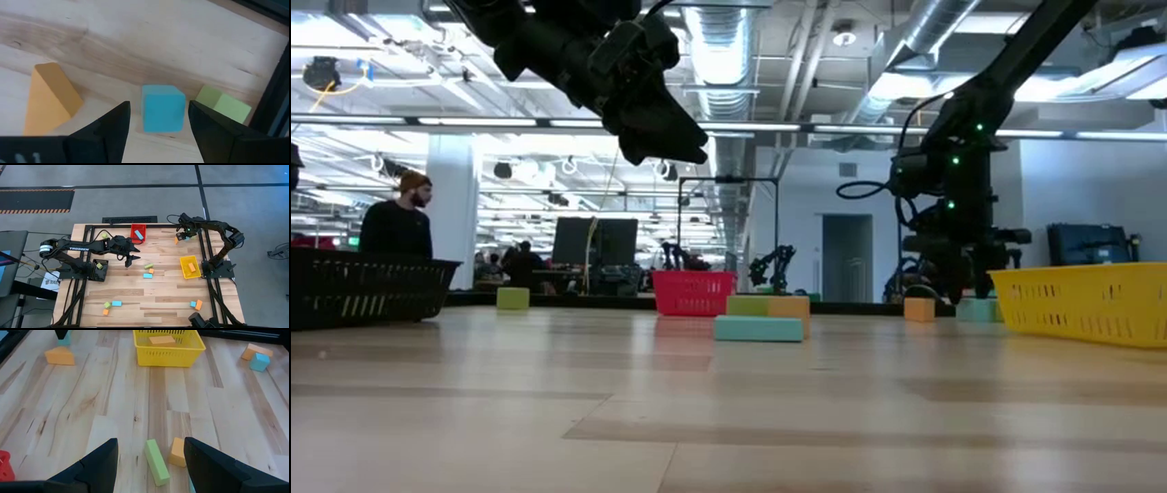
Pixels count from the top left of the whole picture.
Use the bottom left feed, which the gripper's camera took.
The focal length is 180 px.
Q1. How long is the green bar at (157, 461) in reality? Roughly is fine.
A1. 6 centimetres

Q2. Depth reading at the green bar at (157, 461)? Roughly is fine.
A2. 25 centimetres

